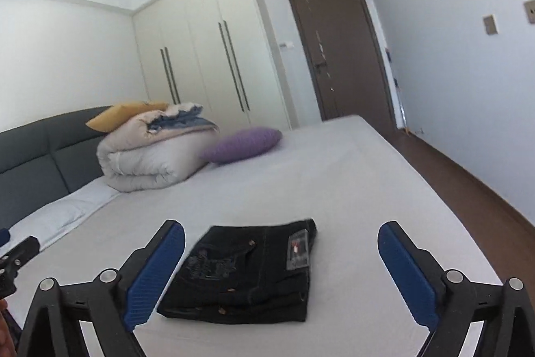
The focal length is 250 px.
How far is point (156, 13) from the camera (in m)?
2.153
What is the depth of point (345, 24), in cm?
252.3
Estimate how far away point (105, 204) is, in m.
1.058
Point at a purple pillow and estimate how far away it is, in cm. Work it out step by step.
Location: (250, 142)
Endpoints: (200, 157), (281, 133)
Size in pixels = √((281 − 200)² + (157 − 133)²) = 84 px
Actual size ≈ 42.3 cm
Depth = focal length × actual size / size in pixels = 250 × 42.3 / 84 = 125.9 cm
